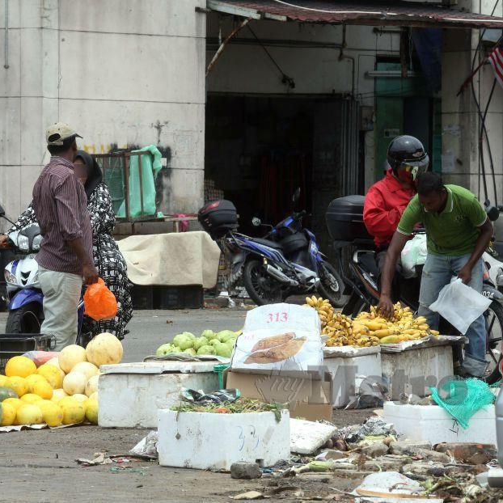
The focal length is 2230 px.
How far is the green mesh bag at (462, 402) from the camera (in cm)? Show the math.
Endpoints: (430, 388), (467, 427)
Actual size ≈ 30.2 cm
Size in the image = √((467 − 430)² + (427 − 388)²) = 54 px
Depth = focal length × actual size / size in the image = 2230 × 30.2 / 54 = 1247.1 cm
